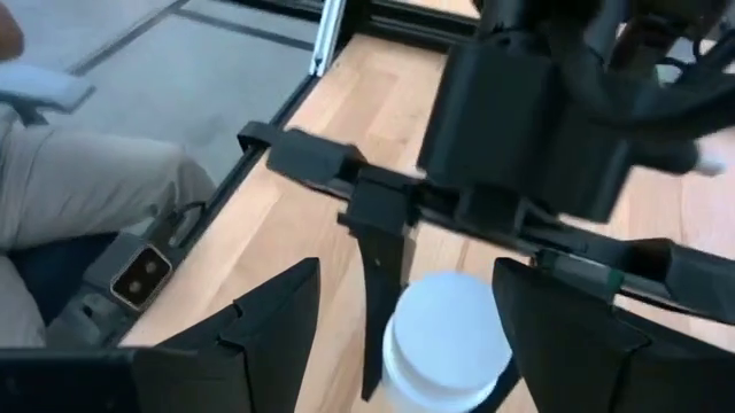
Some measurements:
My fingers need to get to the bottle @ x=445, y=342. Left or right, up or down, forward or back, by how much each? -> About 0.011 m right, 0.018 m down and 0.009 m back.
